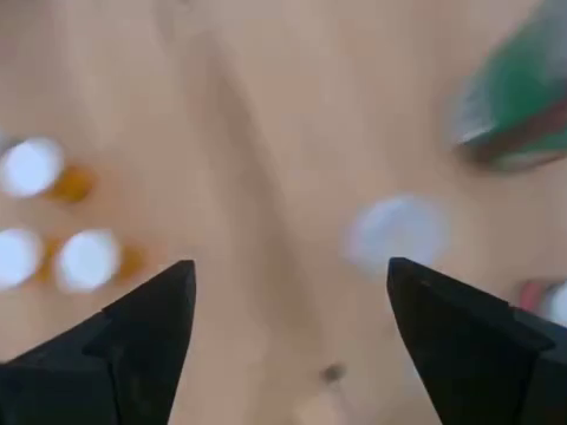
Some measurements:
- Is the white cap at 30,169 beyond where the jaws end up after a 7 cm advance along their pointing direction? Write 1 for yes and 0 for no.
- 1
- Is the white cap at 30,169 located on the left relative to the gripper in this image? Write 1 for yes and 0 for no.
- 1
